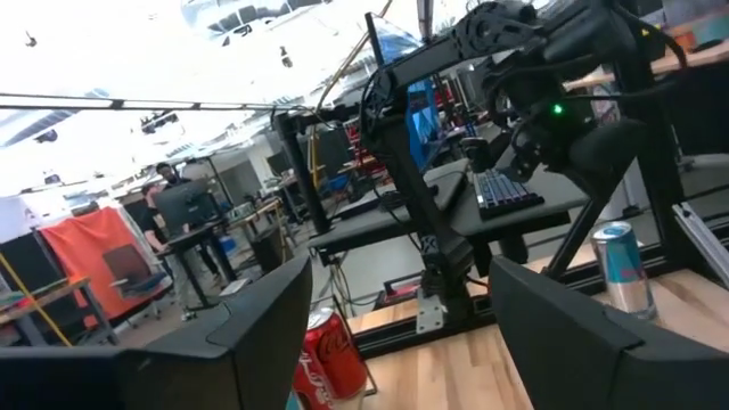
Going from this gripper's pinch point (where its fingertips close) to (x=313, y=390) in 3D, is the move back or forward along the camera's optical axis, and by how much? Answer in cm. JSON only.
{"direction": "forward", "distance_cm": 33.7}

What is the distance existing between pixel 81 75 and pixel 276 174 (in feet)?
8.54

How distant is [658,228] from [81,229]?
17.929 ft

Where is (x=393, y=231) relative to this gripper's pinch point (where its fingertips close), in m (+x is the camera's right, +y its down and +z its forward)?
(0.062, 0.046, 0.926)

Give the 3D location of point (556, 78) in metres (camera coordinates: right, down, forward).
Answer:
(0.208, -0.144, 0.403)

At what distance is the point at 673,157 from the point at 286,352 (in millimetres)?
660

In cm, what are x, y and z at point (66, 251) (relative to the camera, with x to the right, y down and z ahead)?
(-350.2, 49.6, 424.3)

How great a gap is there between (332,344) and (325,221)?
708 millimetres

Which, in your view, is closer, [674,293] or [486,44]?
[486,44]

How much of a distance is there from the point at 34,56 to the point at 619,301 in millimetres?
4076

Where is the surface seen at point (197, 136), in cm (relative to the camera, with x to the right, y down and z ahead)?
(-232.9, -99.1, 502.8)

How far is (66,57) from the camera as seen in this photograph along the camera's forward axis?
309.3 centimetres

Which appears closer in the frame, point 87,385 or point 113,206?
point 87,385

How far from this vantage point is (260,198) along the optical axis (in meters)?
5.27

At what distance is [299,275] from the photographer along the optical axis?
0.09 meters

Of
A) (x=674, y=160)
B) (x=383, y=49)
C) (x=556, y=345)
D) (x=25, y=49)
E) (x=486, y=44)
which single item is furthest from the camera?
(x=25, y=49)

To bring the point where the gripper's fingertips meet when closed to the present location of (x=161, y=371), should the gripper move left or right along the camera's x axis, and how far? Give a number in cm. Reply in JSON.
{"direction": "left", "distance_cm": 3.3}

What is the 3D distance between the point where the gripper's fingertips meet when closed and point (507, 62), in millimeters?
396

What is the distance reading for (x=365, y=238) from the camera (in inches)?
42.44

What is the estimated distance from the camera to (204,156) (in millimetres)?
5017

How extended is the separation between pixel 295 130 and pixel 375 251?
9.701ft

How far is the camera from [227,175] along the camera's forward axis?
200.57 inches

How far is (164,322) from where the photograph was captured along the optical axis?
4.29m

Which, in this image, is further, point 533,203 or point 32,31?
point 32,31

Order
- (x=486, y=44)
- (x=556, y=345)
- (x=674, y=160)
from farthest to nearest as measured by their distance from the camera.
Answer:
(x=674, y=160) → (x=486, y=44) → (x=556, y=345)

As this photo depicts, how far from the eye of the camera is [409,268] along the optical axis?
3.21 meters

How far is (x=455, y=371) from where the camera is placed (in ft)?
1.85
